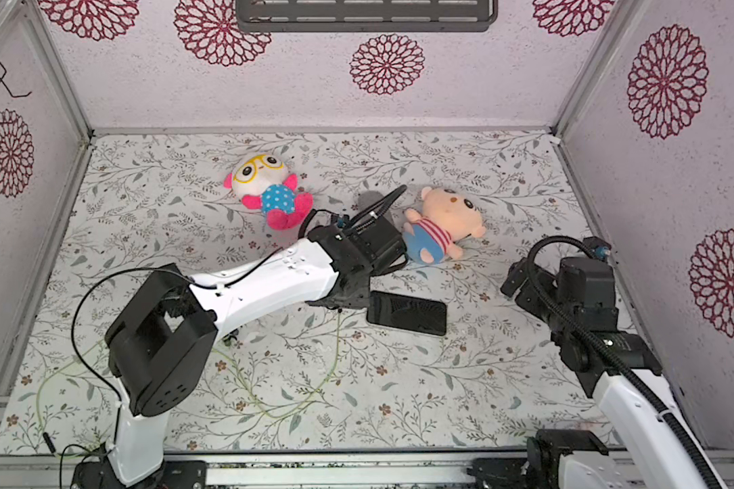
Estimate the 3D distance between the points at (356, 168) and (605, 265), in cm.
61.0
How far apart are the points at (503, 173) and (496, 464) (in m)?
0.61
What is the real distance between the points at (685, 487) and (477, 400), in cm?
40.5
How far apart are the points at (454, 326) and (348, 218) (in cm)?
31.0
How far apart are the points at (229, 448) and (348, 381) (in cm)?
22.0
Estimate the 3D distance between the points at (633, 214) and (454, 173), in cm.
35.8
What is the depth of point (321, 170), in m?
1.16
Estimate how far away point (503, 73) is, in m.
1.17
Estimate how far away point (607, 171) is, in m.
1.11
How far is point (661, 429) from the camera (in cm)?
49.4
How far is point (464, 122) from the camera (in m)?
1.28
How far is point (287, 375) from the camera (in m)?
0.86
